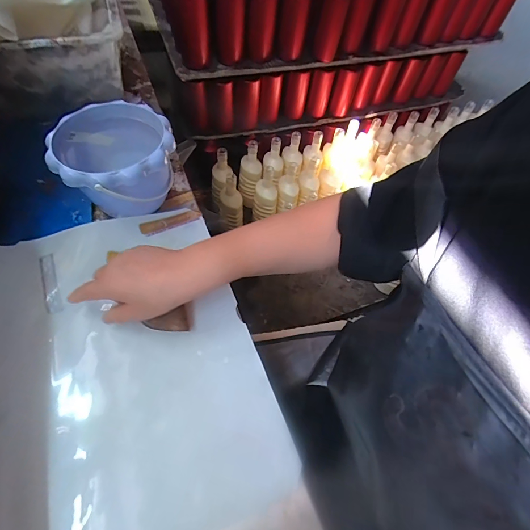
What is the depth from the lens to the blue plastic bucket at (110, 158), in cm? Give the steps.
Edge pixels: (45, 145), (176, 145)
Real size parallel to the image plane ≈ 18.5 cm
Size in the image = 176 - 45 = 131 px
Focal length ≈ 320 px
Depth = focal length * real size / size in the image = 320 * 18.5 / 131 = 45.2 cm
